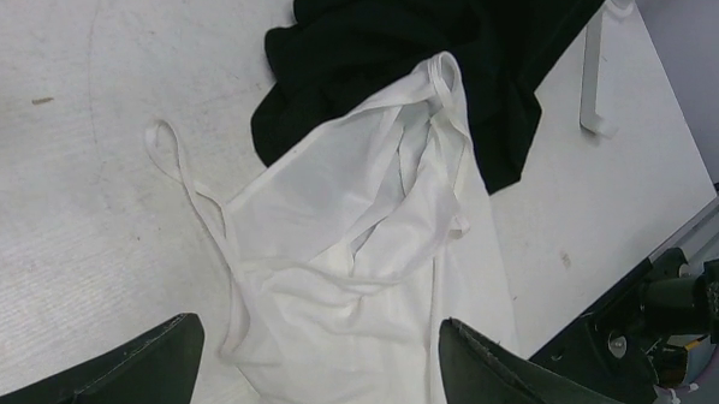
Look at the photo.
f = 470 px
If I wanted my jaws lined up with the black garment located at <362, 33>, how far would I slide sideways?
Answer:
0.9in to the right
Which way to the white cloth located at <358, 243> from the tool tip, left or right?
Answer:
right
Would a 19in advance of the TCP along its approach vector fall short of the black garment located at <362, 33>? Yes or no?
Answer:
no
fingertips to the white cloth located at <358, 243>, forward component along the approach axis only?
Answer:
around 6.9in
